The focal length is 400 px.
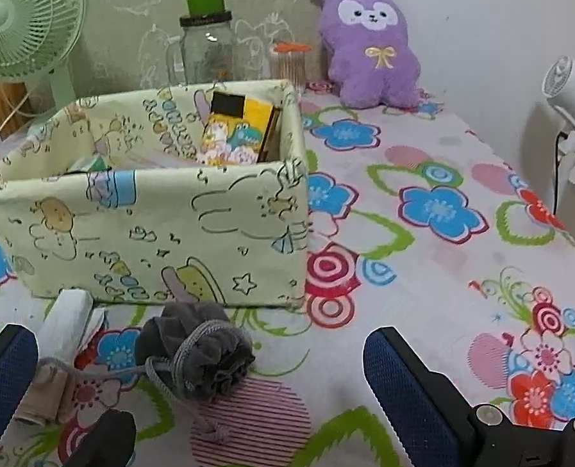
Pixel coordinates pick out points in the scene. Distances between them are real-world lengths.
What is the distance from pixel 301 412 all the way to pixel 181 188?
0.410 ft

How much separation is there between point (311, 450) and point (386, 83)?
46.9 centimetres

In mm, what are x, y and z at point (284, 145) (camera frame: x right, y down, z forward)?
(-1, -51, 227)

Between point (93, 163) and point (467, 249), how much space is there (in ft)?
0.976

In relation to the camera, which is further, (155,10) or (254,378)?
(155,10)

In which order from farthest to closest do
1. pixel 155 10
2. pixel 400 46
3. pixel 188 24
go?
pixel 155 10 > pixel 400 46 > pixel 188 24

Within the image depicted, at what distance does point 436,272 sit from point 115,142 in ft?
0.922

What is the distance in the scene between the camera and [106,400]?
18.2cm

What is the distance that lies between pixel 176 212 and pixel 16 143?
0.488 metres

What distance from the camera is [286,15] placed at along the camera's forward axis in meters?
0.576

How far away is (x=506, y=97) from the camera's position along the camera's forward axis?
0.675 meters

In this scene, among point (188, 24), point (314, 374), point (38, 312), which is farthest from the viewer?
point (188, 24)

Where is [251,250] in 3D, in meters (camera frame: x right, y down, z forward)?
(-0.019, 0.009, 0.209)

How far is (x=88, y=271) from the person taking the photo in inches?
8.44

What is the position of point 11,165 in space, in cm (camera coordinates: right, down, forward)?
(-18.0, -4.5, 21.2)

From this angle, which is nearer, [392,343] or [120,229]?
[392,343]

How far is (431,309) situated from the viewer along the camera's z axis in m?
0.234

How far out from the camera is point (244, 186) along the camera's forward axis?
182 millimetres

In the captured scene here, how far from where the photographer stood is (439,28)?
1.960 feet

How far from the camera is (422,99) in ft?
1.815

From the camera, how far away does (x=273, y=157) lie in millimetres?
298

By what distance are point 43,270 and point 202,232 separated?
11.0 centimetres

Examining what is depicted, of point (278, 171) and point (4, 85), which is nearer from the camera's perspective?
point (278, 171)
